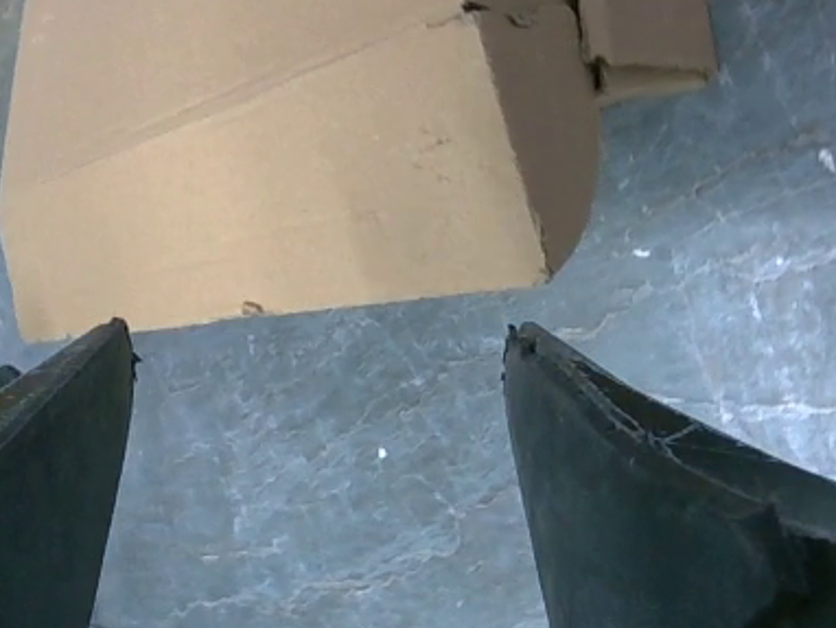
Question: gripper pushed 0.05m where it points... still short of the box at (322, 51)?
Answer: yes

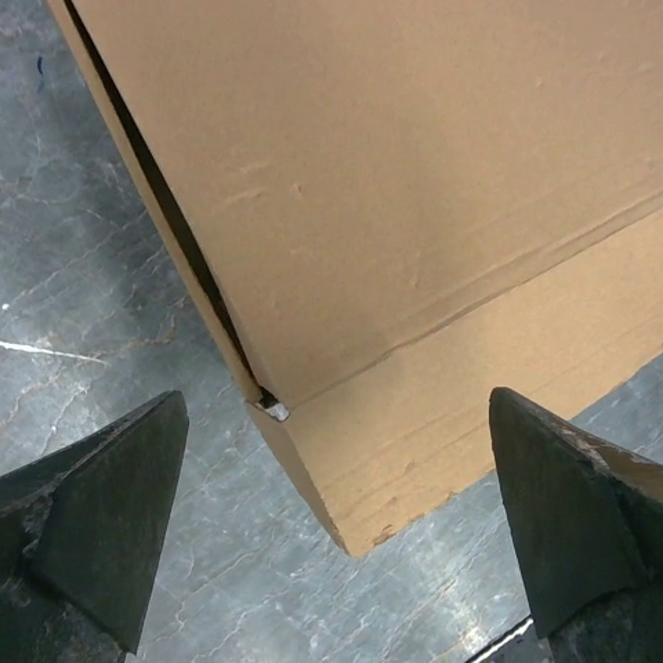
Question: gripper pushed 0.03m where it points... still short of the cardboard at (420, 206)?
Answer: yes

